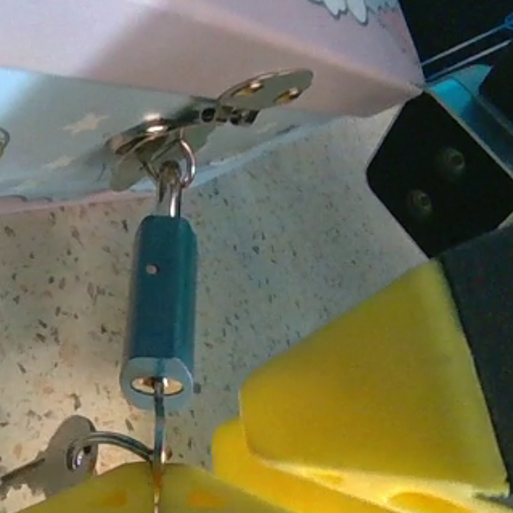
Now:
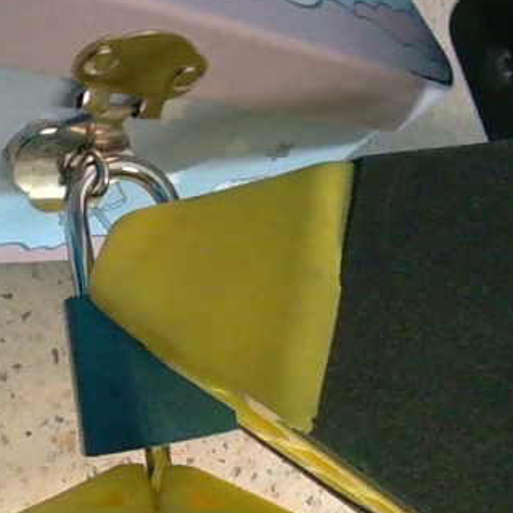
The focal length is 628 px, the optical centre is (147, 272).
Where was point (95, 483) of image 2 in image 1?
on the gripper
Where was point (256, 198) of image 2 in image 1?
moved
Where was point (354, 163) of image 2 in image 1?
moved
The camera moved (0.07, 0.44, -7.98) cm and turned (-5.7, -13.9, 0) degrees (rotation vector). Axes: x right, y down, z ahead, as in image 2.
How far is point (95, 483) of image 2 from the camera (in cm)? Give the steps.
In image 1: it moves with the camera, so can't triangulate
Depth by eye ≈ 8.3 cm
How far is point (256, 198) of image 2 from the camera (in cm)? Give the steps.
In image 1: it moved, so can't triangulate
Depth by eye ≈ 8.4 cm
